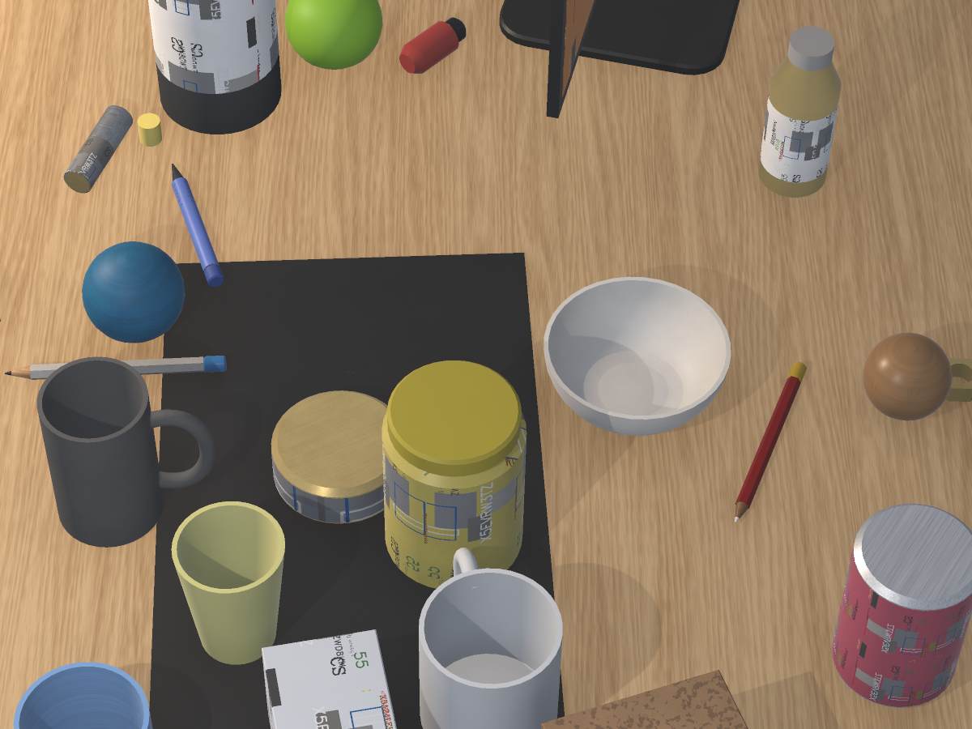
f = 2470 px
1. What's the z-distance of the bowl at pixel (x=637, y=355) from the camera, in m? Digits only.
1.63
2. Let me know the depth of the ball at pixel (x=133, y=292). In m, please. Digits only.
1.58
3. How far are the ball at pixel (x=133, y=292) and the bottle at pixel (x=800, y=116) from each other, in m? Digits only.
0.46
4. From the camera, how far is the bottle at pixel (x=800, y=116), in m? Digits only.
1.67
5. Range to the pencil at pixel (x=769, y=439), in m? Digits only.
1.58
